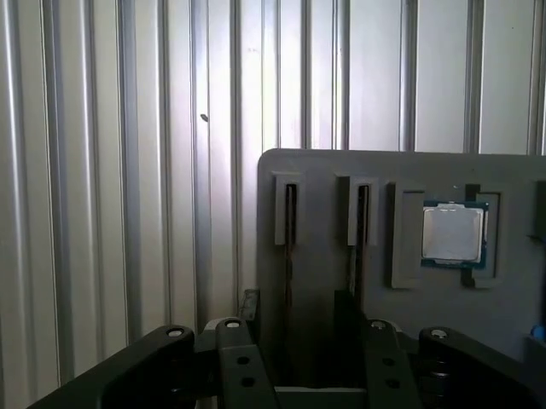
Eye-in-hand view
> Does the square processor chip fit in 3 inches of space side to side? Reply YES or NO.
YES
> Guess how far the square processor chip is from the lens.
7 inches
